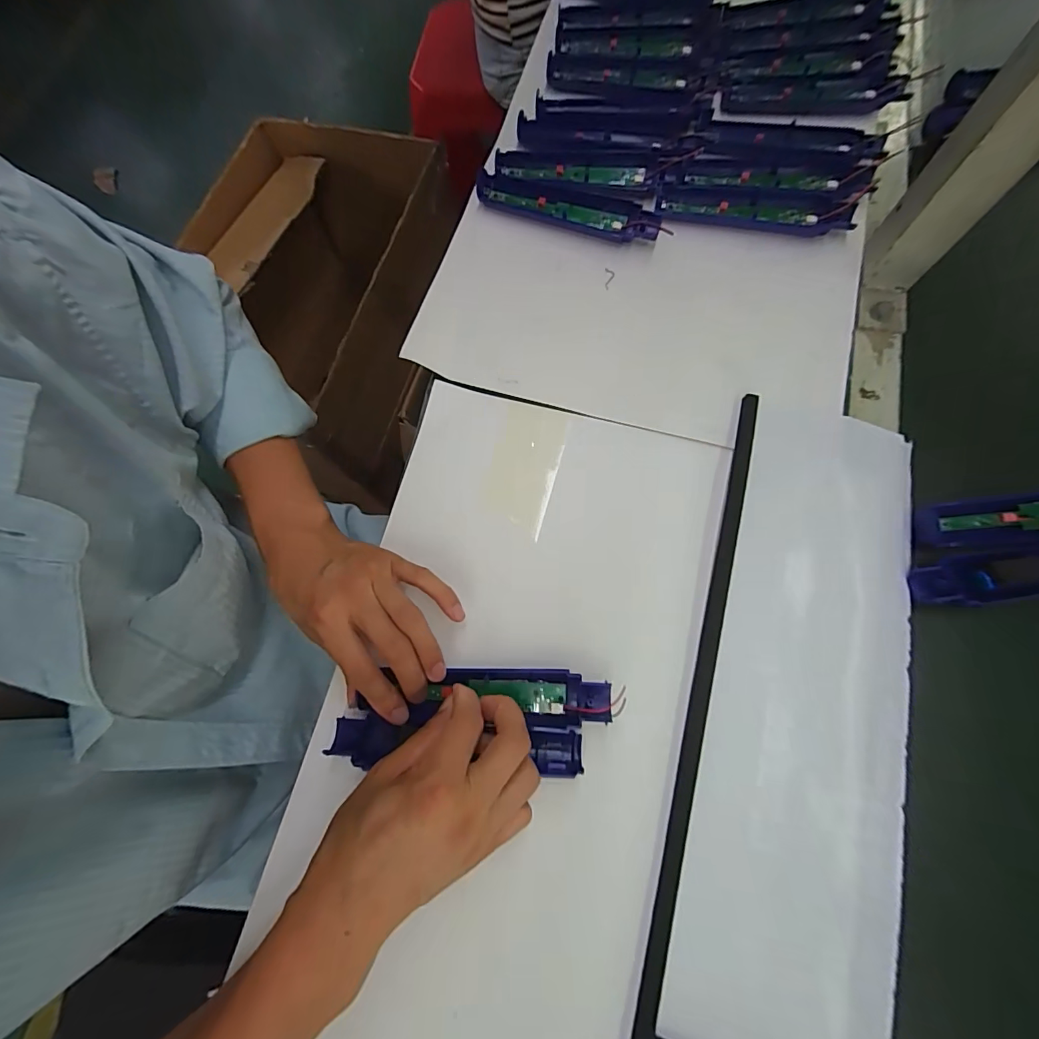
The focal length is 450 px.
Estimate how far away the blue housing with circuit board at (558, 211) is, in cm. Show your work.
Edges: (475, 189), (664, 229)
Real size ≈ 18.1 cm
Size in the image = sqrt((664 - 475)^2 + (229 - 189)^2) = 193 px
Distance = focal length * real size / size in the image = 450 * 18.1 / 193 = 42.2 cm
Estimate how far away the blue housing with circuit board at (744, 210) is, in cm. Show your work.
Edges: (655, 206), (853, 221)
Real size ≈ 18.1 cm
Size in the image = sqrt((853 - 655)^2 + (221 - 206)^2) = 199 px
Distance = focal length * real size / size in the image = 450 * 18.1 / 199 = 40.9 cm
